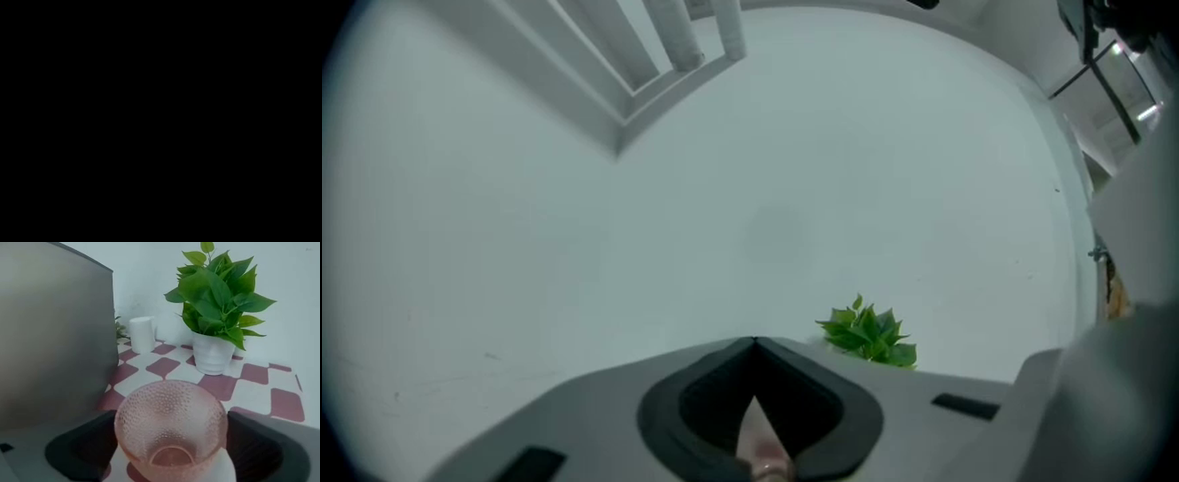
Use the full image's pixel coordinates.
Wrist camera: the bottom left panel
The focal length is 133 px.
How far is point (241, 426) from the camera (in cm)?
6.0
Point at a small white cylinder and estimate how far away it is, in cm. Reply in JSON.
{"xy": [143, 332], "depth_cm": 39.8}
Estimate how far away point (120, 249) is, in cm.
53.5
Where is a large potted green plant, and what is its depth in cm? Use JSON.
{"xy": [214, 299], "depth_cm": 22.0}
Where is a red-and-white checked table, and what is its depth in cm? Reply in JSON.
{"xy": [258, 387], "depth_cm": 23.2}
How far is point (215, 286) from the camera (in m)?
0.219
